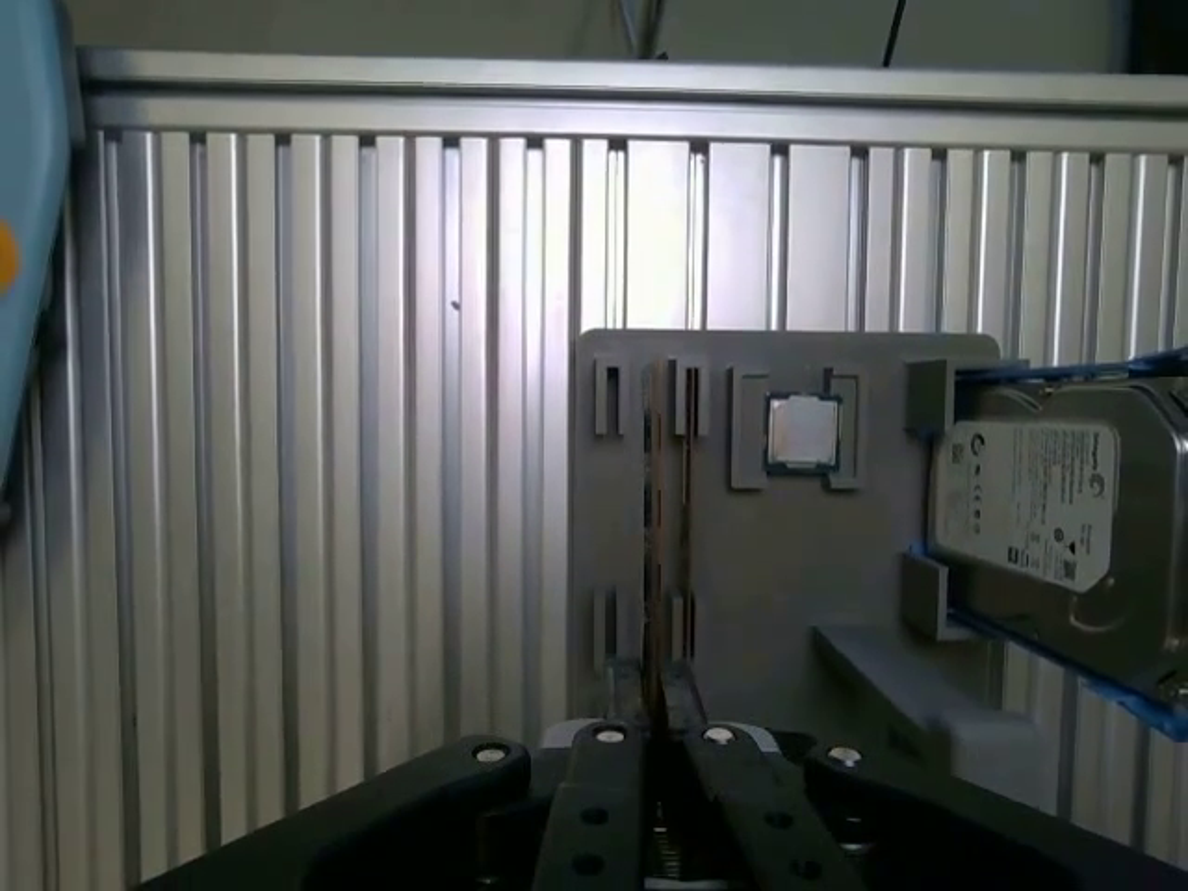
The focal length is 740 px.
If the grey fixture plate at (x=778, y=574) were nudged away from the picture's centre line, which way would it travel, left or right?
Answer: right
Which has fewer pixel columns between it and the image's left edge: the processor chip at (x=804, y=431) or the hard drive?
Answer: the processor chip
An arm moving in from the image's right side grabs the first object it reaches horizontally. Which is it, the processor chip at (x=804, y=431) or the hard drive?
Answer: the hard drive
